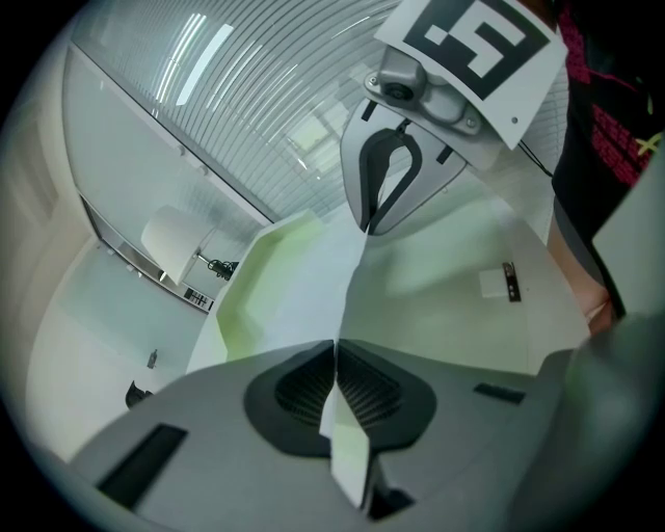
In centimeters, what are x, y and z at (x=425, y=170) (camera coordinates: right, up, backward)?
(6.7, 6.6, -9.4)

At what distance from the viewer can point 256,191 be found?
16.73 inches

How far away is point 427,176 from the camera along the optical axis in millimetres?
96

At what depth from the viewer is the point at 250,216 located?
0.474 m

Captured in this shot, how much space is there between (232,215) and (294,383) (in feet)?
1.861

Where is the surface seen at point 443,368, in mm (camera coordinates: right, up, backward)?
(53, -51, -58)

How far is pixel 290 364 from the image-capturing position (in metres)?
0.070

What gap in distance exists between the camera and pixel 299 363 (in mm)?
73

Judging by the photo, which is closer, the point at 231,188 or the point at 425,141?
the point at 425,141

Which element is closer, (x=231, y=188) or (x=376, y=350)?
(x=376, y=350)

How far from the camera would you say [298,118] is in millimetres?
268

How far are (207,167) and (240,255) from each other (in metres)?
0.395

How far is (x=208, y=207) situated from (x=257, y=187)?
212mm

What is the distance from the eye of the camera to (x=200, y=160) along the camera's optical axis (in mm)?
310

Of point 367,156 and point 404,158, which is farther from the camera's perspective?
point 404,158

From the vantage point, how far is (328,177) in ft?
1.241

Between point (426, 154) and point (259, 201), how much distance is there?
480mm
